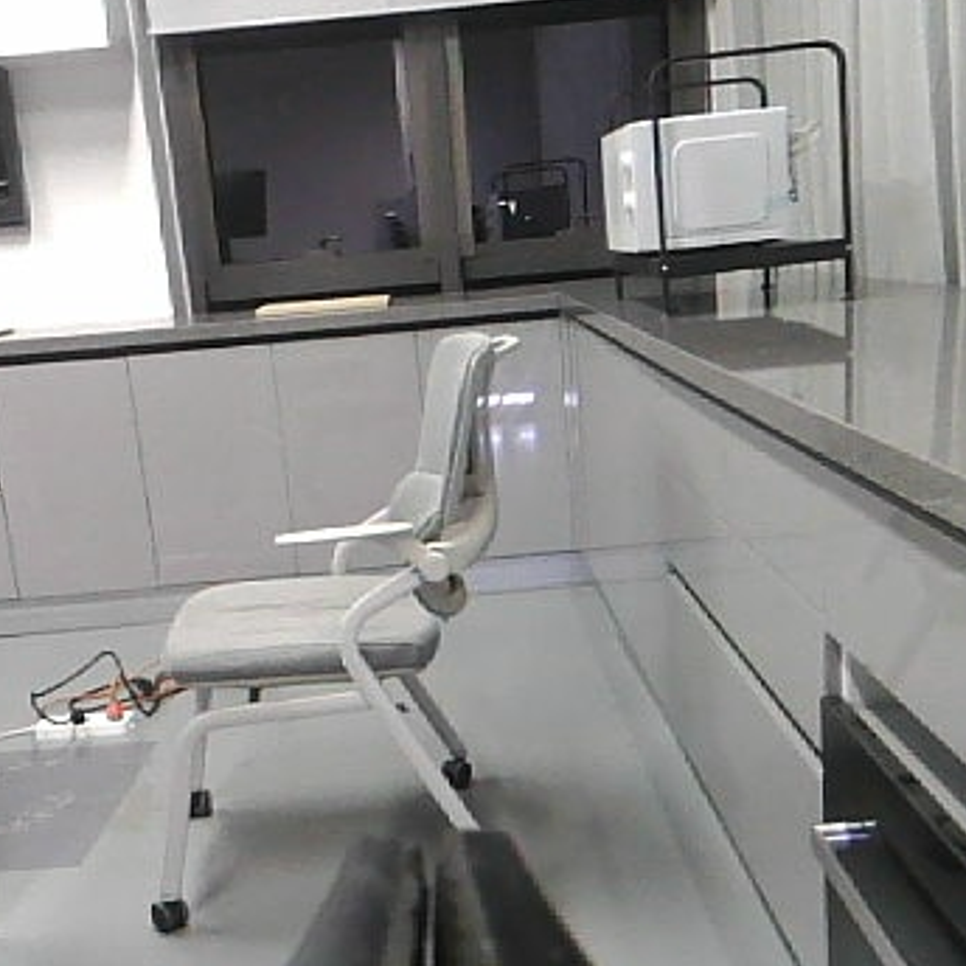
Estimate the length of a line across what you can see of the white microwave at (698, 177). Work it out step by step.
Real size: about 23.7 cm
Endpoints: (692, 117), (705, 245)
Apparent size = sqrt((705 - 692)^2 + (245 - 117)^2) = 129 px
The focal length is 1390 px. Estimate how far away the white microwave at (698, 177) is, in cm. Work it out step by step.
Distance from the camera = focal length * real size / apparent size = 1390 * 23.7 / 129 = 255.4 cm
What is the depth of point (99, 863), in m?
2.438
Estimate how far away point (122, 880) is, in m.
2.365
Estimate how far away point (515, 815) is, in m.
2.483
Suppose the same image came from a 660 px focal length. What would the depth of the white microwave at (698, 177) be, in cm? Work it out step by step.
Distance from the camera = focal length * real size / apparent size = 660 * 23.7 / 129 = 121.3 cm
